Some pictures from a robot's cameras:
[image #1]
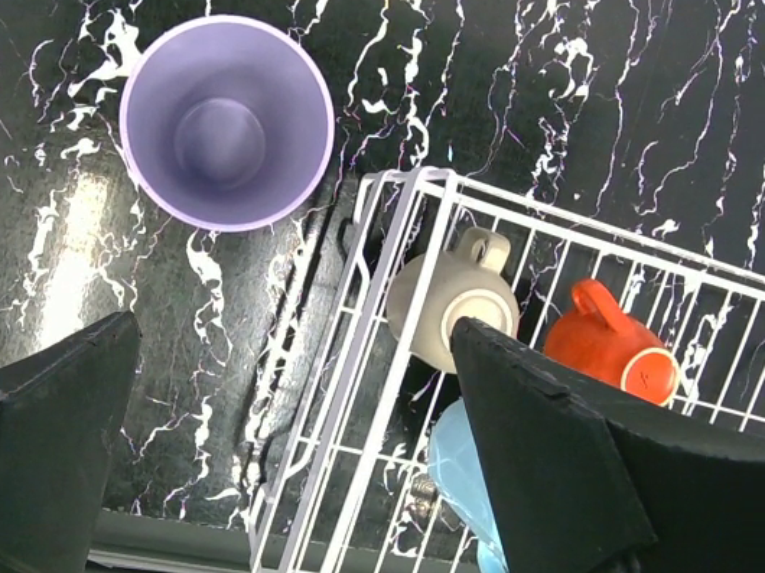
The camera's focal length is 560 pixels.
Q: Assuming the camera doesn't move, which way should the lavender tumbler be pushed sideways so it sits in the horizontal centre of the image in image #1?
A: right
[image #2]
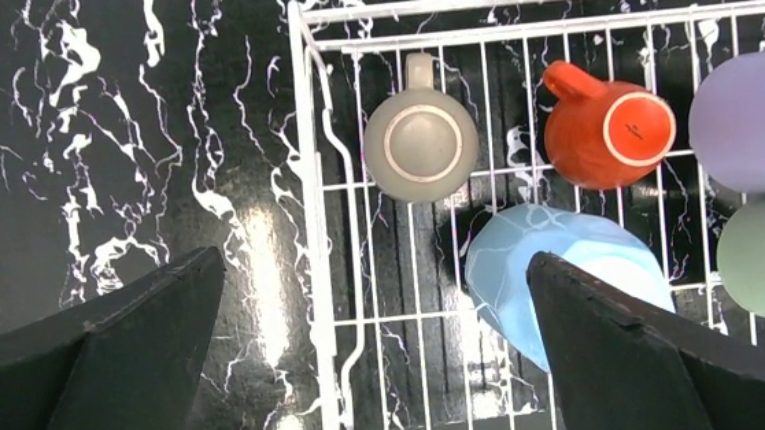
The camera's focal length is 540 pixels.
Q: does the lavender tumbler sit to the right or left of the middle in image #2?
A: right
